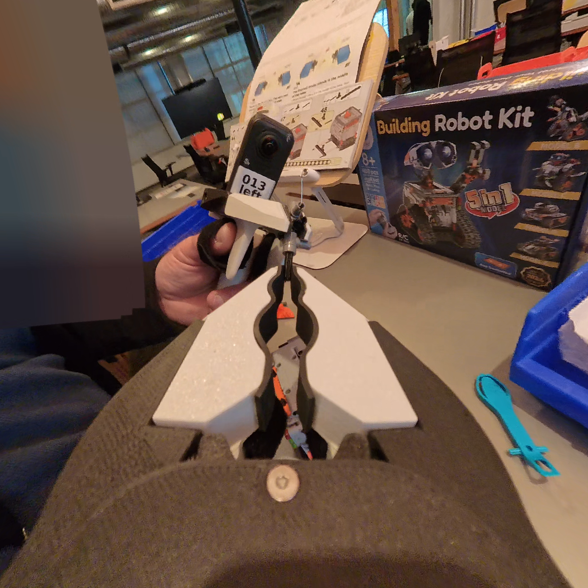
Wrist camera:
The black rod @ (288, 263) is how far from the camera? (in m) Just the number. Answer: 0.138
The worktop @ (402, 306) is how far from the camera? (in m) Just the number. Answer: 0.404
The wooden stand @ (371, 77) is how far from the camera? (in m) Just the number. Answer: 0.400
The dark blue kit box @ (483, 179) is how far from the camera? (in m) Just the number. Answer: 0.332
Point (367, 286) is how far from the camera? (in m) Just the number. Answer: 0.459
